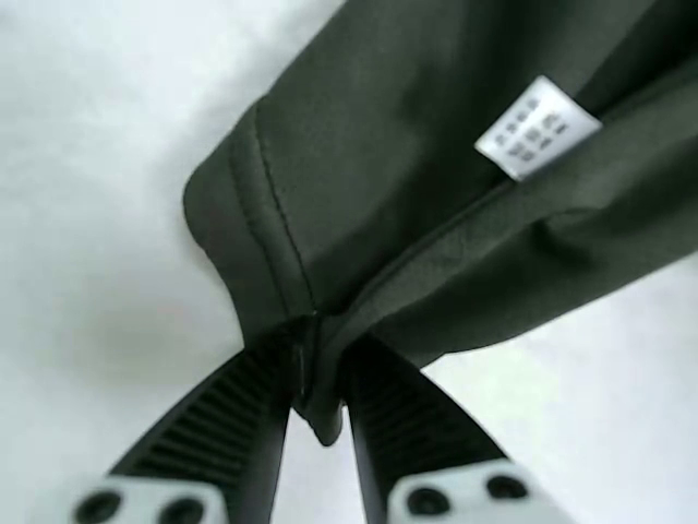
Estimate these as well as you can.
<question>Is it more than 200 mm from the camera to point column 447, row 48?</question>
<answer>No.</answer>
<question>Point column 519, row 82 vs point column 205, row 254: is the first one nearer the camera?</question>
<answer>Yes.</answer>
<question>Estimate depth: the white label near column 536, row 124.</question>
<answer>101 mm.</answer>
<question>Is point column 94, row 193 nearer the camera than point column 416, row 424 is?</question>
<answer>No.</answer>
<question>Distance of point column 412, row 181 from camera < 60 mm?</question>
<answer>No.</answer>
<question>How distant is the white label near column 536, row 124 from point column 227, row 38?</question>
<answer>The distance is about 65 mm.</answer>
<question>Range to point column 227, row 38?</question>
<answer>It's about 100 mm away.</answer>
